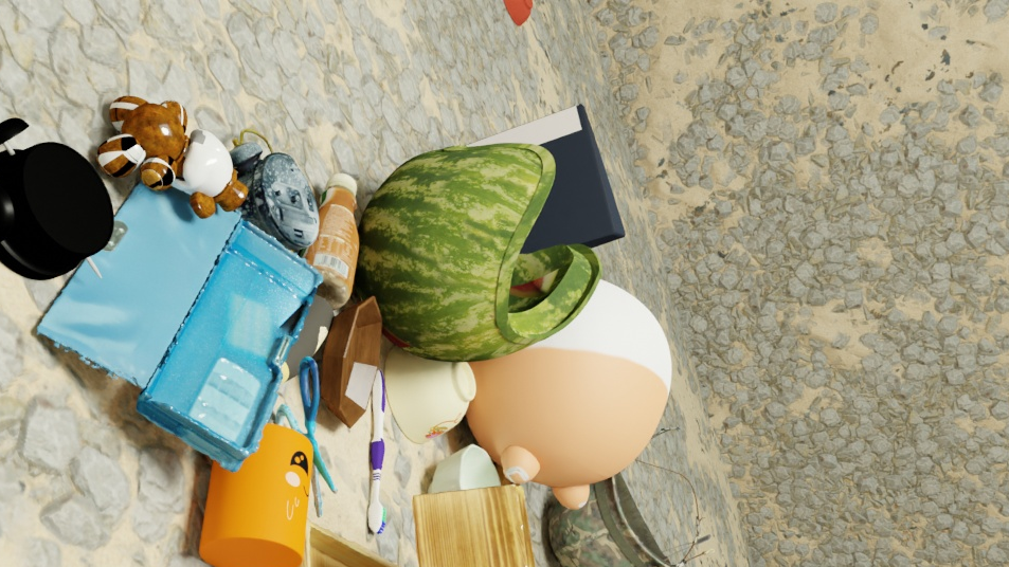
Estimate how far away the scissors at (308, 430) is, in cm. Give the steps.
Edges: (299, 364), (321, 516)
Real size across the view ~ 12.8 cm
Apparent size = sqrt((321 - 299)**2 + (516 - 364)**2) = 154 px
Focal length ~ 970 px
Distance from the camera = focal length * real size / apparent size = 970 * 12.8 / 154 = 80.6 cm
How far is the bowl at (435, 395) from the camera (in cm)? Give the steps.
Edges: (417, 356), (417, 443)
Real size across the view ~ 10.0 cm
Apparent size = 443 - 356 = 87 px
Distance from the camera = focal length * real size / apparent size = 970 * 10.0 / 87 = 111.5 cm
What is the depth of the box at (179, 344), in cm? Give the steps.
Edges: (72, 274), (271, 416)
Real size across the view ~ 18.9 cm
Apparent size = sqrt((271 - 72)**2 + (416 - 274)**2) = 244 px
Distance from the camera = focal length * real size / apparent size = 970 * 18.9 / 244 = 75.1 cm
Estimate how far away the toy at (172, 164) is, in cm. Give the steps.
Edges: (113, 124), (247, 187)
Real size across the view ~ 11.8 cm
Apparent size = sqrt((247 - 113)**2 + (187 - 124)**2) = 148 px
Distance from the camera = focal length * real size / apparent size = 970 * 11.8 / 148 = 77.3 cm
